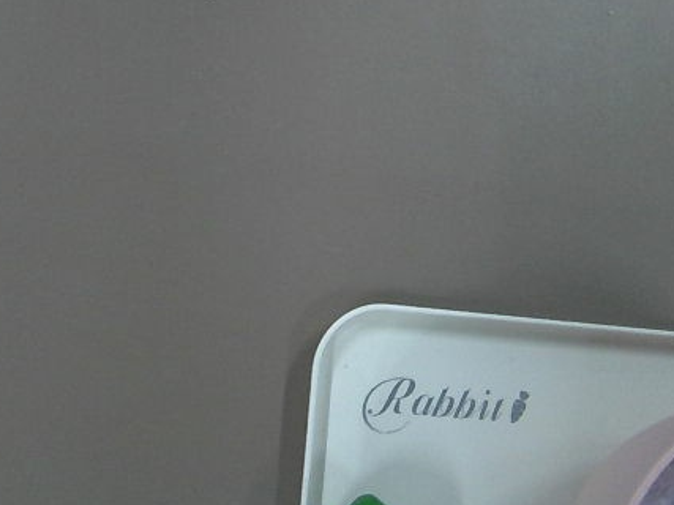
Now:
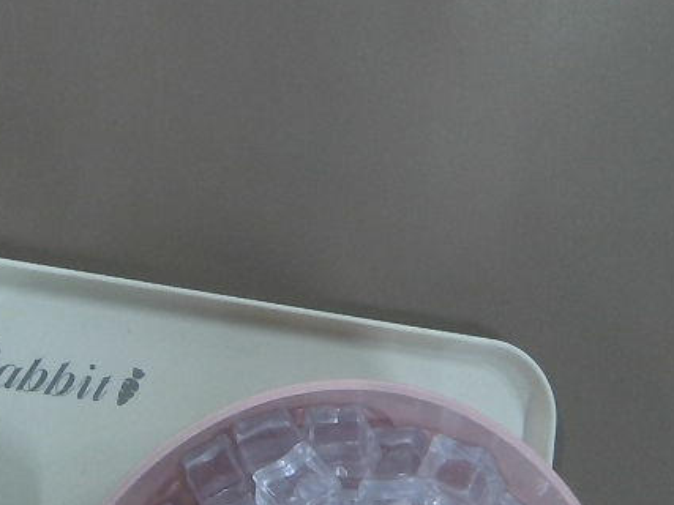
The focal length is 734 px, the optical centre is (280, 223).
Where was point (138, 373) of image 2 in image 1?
[524, 395]
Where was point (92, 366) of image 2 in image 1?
[487, 392]
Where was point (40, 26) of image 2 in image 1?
[407, 105]
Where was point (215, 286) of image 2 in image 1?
[573, 316]
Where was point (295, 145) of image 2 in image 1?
[621, 189]
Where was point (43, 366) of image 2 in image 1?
[450, 395]
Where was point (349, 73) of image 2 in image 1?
[656, 123]
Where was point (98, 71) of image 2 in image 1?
[458, 140]
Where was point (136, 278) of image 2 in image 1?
[510, 314]
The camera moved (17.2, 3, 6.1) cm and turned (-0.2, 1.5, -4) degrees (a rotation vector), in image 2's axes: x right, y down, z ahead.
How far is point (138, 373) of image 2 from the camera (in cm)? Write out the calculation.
Match in image 1: (524, 395)
Lens distortion: small
With the camera's turn undone = (524, 395) rotated by (0.2, -1.5, 4) degrees = (490, 407)
Shift in x = 490 - 138 = 352 px
Pixels from centre = 490 - 280 = 210 px
Depth = (focal length * move right - pixels from centre * move ahead) / shift = (734 * 17.2 - 210 * 6.1) / 352 = (12624.8 - 1281) / 352 = 11343.8 / 352 = 32.2 cm
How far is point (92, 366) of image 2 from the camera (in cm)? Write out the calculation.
Match in image 1: (487, 392)
Lens distortion: small
With the camera's turn undone = (487, 392) rotated by (0.2, -1.5, 4) degrees = (454, 401)
Shift in x = 454 - 92 = 362 px
Pixels from centre = 454 - 280 = 174 px
Depth = (focal length * move right - pixels from centre * move ahead) / shift = (734 * 17.2 - 174 * 6.1) / 362 = (12624.8 - 1061.4) / 362 = 11563.4 / 362 = 31.9 cm
